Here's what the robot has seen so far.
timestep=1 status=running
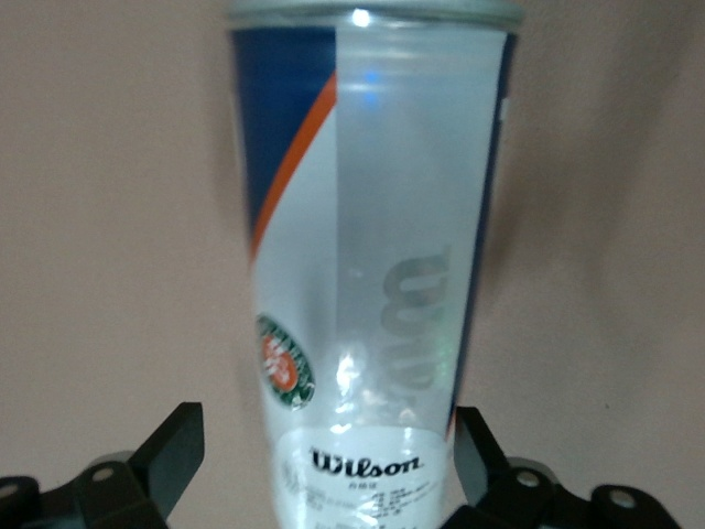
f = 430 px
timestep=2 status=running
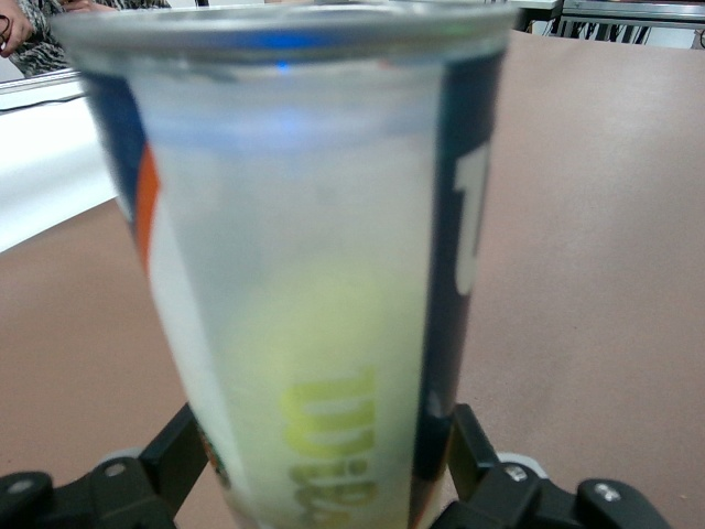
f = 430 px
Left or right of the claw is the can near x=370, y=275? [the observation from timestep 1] Should be right.
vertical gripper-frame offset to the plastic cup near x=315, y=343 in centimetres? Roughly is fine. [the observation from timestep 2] Estimate: 5 cm up.
